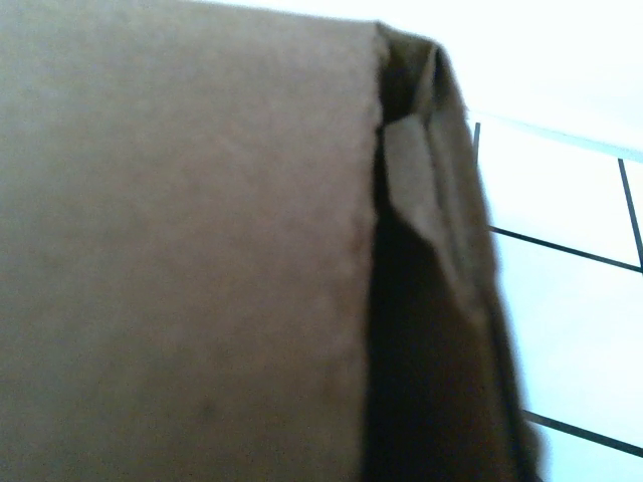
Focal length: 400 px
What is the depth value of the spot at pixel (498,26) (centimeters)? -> 26.8 cm.
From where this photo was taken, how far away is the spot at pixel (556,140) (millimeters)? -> 280 mm.
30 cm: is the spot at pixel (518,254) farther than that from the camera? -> No.
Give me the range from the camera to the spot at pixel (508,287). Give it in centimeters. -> 20.5 cm.
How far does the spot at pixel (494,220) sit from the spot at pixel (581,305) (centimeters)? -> 6.3 cm.
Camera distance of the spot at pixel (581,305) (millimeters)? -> 202 mm.
